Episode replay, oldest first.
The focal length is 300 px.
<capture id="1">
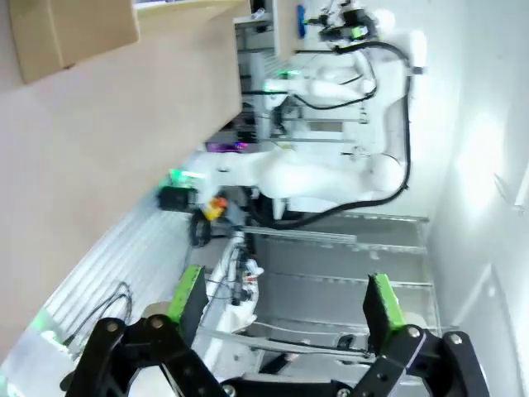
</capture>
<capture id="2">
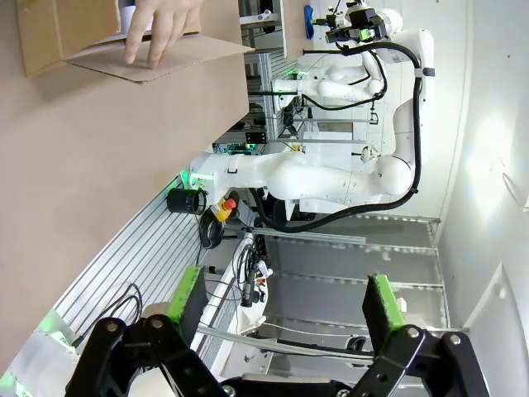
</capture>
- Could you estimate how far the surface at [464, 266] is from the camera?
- 261 centimeters
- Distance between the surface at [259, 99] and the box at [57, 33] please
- 171 centimeters
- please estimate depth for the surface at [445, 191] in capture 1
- 315 centimeters
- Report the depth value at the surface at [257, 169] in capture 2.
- 96 centimeters
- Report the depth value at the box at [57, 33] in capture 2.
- 25 centimeters
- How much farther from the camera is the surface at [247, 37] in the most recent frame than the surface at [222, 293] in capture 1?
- 181 centimeters
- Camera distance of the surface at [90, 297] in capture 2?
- 61 centimeters
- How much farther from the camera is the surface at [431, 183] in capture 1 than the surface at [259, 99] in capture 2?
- 149 centimeters
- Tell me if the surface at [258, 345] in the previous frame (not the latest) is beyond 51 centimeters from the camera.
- yep
